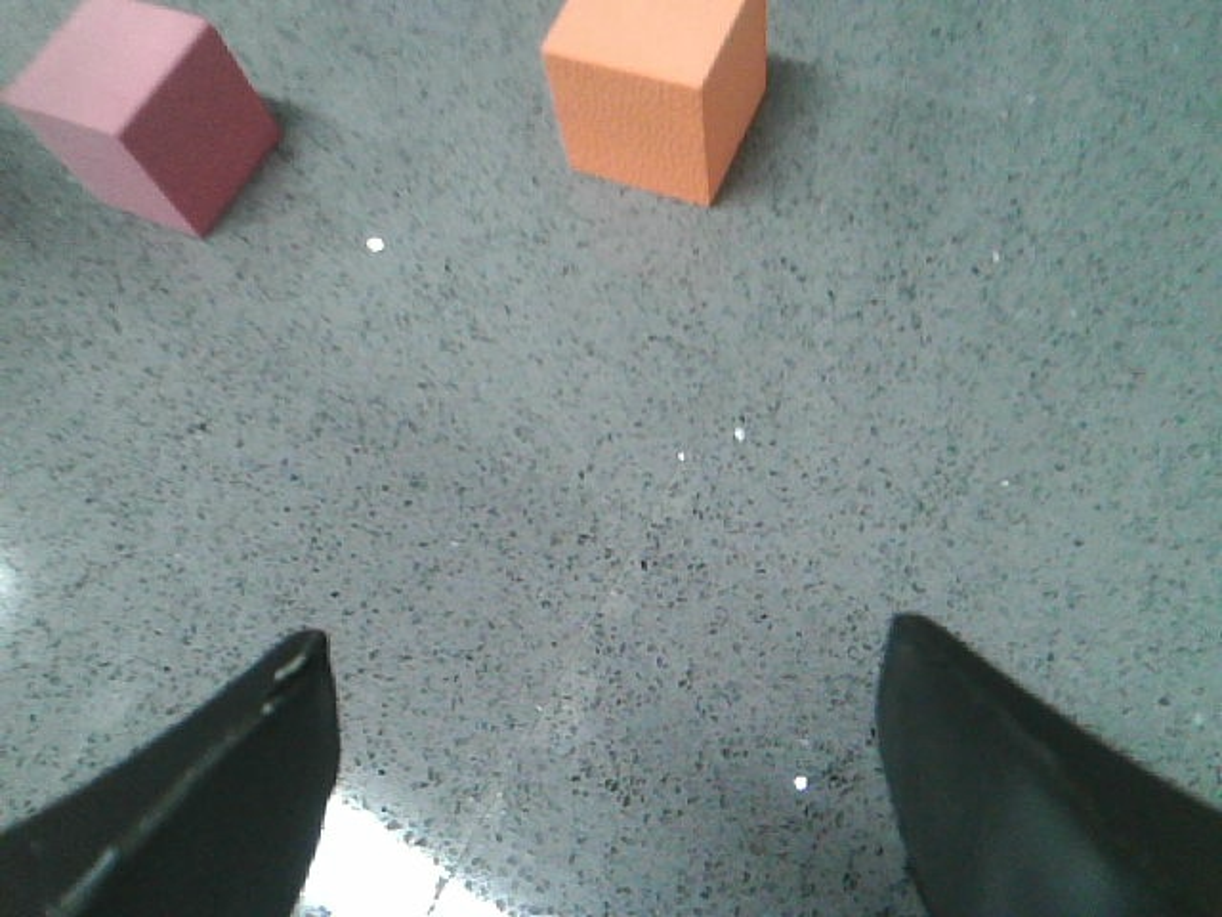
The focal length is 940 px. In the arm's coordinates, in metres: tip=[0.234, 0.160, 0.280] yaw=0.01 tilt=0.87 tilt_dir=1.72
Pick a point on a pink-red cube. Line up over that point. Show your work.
Pink-red cube: at (134, 94)
Spot straight below the gripper: (731, 842)
Offset right in the image ≈ -0.189 m
Offset up in the image ≈ 0.247 m
Image right, in the arm's axes = (cos(yaw), sin(yaw)) = (cos(0.01), sin(0.01)) = (1.000, 0.010)
Image up, in the arm's axes = (-sin(yaw), cos(yaw)) = (-0.010, 1.000)
Move = offset right × image right + offset up × image up = -0.189 × (1.000, 0.010) + 0.247 × (-0.010, 1.000) = (-0.191, 0.245) m
New position = tip + move = (0.234, 0.160) + (-0.191, 0.245) = (0.043, 0.405) m
Distance to move = √((-0.191)² + 0.245²) = 0.311 m
Lined up before the move (within 0.02 m)? 0.311 ≥ 0.02, so no
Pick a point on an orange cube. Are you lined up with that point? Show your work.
Orange cube: at (655, 81)
Spot straight below the gripper: (731, 842)
Offset right in the image ≈ -0.002 m
Offset up in the image ≈ 0.225 m
Image right, in the arm's axes = (cos(yaw), sin(yaw)) = (cos(0.01), sin(0.01)) = (1.000, 0.010)
Image up, in the arm's axes = (-sin(yaw), cos(yaw)) = (-0.010, 1.000)
Move = offset right × image right + offset up × image up = -0.002 × (1.000, 0.010) + 0.225 × (-0.010, 1.000) = (-0.004, 0.225) m
New position = tip + move = (0.234, 0.160) + (-0.004, 0.225) = (0.230, 0.385) m
Distance to move = √((-0.004)² + 0.225²) = 0.225 m
Lined up (within 0.02 m)? 0.225 ≥ 0.02, so no
